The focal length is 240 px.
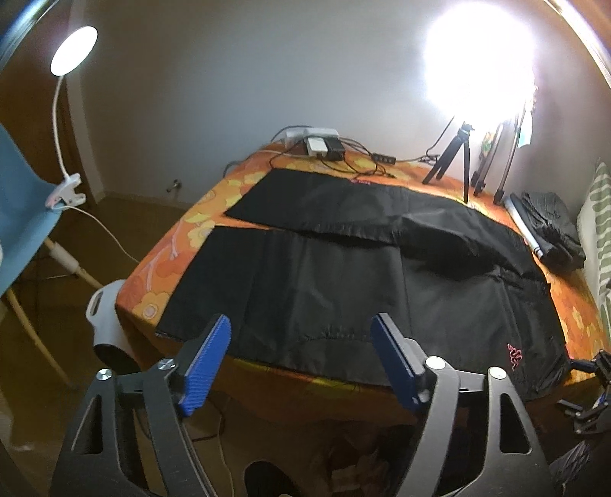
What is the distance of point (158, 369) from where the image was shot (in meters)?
0.07

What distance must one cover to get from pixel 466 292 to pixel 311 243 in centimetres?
23.4

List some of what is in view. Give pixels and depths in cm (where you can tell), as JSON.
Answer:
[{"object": "blue chair", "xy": [23, 214]}, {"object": "folded dark garment", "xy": [550, 226]}, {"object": "bright light", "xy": [477, 57]}, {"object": "white stool", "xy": [105, 314], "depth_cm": 33.4}, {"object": "pink logo", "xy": [514, 356]}, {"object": "orange flowered cover", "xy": [172, 245], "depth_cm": 32.7}]

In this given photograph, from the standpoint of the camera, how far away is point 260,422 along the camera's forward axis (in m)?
0.44

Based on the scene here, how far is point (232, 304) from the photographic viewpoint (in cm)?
25.4

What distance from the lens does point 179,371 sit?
6.6 cm

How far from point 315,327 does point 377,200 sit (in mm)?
279

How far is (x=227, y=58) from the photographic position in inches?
20.13

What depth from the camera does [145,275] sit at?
27.9 centimetres

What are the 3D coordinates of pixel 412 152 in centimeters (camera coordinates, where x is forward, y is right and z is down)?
(59.2, 32.6, -29.4)

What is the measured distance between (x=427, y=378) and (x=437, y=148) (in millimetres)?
700

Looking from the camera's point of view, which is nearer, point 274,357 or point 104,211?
point 274,357

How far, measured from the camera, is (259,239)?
336 millimetres

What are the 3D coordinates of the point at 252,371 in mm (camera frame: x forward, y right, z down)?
(208, -49, 118)

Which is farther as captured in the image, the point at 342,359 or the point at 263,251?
the point at 263,251

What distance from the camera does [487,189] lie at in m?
0.53

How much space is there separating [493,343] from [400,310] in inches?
5.59

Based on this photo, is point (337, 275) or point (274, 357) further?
point (337, 275)
